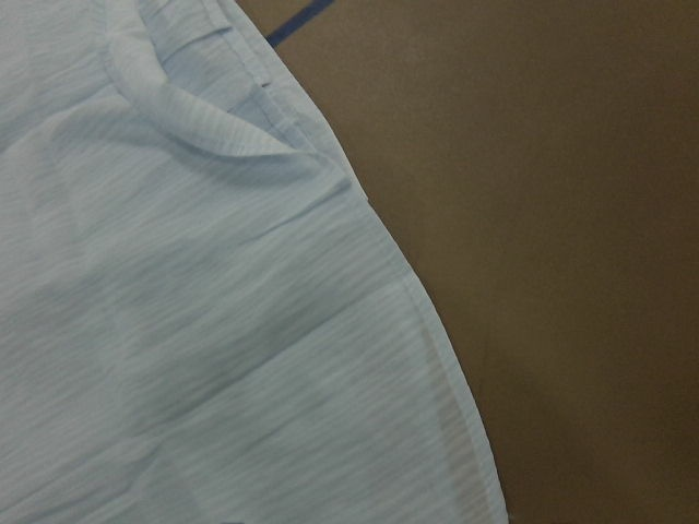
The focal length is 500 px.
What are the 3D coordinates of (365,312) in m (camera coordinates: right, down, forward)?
(0.007, 0.026, 0.252)

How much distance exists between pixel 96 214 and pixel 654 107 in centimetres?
30.7

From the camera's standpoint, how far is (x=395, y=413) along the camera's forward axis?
0.237 m

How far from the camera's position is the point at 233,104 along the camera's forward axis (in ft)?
0.980

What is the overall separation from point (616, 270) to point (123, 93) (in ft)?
0.997

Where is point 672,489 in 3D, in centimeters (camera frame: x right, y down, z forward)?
(13.1, 9.4, 20.5)

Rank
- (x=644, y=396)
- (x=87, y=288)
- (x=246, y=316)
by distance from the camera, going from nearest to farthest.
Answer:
(x=644, y=396) < (x=246, y=316) < (x=87, y=288)

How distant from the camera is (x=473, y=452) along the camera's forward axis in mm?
225

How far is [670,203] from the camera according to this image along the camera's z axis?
23.1 cm

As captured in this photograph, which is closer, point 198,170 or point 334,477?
point 334,477

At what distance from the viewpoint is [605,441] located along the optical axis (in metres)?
0.215

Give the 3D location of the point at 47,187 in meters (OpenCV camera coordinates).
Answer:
(-0.190, -0.046, 0.315)

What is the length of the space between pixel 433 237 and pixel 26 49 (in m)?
0.322

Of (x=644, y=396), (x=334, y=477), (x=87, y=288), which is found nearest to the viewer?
(x=644, y=396)

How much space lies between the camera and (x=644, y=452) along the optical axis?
0.210 meters

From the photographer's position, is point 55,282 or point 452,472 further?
point 55,282

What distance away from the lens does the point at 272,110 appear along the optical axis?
0.291m

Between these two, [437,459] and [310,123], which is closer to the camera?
[437,459]

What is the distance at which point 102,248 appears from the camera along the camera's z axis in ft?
0.958

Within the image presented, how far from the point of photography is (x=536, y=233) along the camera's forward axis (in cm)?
24.2

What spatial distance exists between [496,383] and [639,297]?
74 millimetres

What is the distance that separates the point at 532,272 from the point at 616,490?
0.098 metres

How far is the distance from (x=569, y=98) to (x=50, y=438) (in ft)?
1.073
